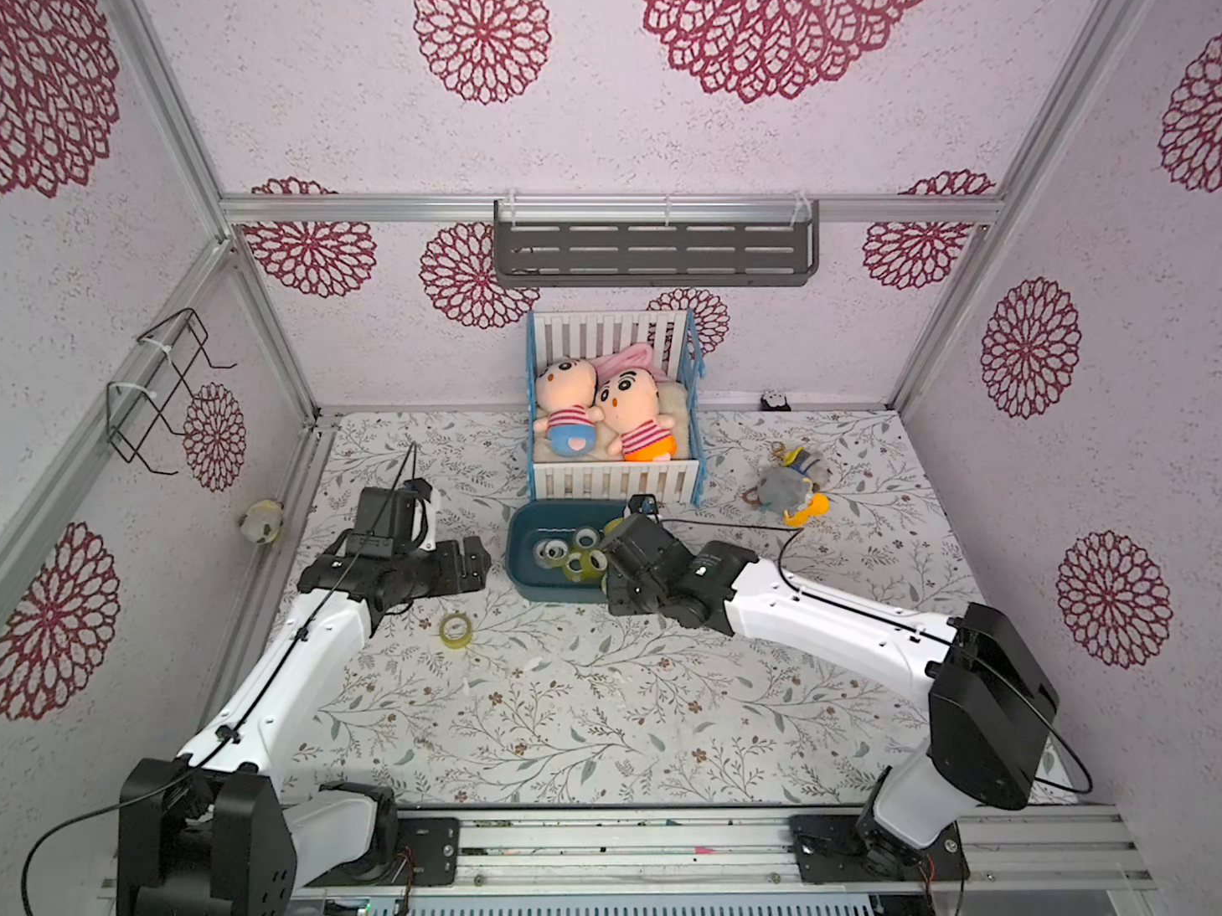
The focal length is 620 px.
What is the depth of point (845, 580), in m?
1.00
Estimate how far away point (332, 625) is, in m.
0.54
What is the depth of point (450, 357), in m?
1.19
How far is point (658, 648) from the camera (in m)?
0.93
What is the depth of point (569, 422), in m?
1.07
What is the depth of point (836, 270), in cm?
106.8
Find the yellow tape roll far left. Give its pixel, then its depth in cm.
(456, 630), 94.5 cm
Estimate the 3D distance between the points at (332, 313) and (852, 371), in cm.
99.3
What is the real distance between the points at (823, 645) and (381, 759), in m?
0.60
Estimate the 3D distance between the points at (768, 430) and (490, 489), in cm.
54.7
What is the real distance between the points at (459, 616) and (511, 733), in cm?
19.3
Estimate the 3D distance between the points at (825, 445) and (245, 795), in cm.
107.7
